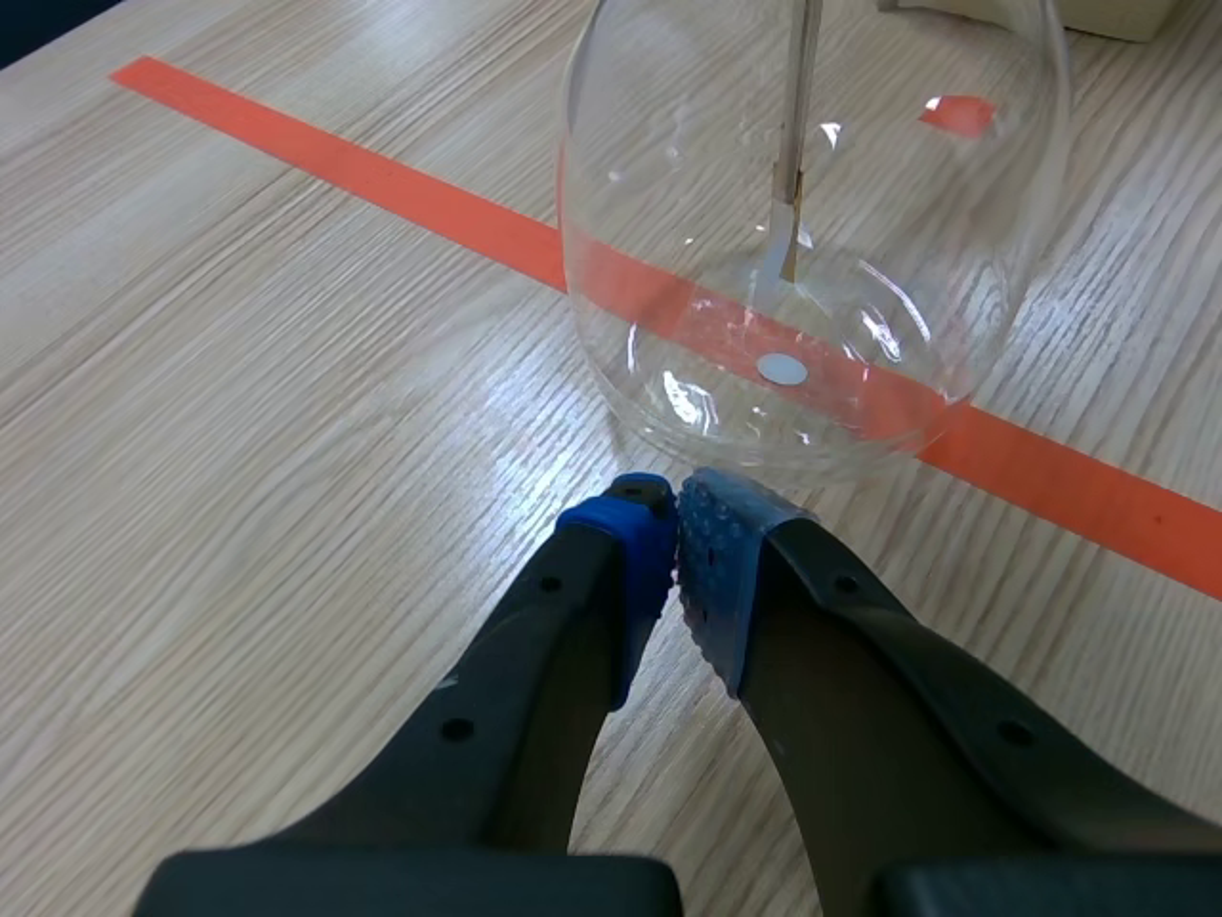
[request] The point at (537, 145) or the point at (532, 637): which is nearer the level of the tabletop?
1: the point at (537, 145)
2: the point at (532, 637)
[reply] 1
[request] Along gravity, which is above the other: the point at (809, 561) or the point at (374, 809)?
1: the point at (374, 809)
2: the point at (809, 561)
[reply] 1
